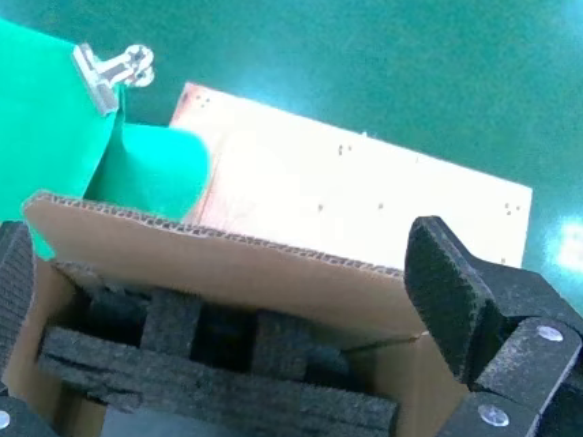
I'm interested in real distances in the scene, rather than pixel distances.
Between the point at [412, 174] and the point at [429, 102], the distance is 6.4 cm.
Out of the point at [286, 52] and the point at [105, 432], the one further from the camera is the point at [286, 52].
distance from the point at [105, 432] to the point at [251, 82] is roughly 28.7 cm
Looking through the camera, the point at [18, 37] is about 44.5 cm away.
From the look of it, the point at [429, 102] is 49.7 cm from the camera.
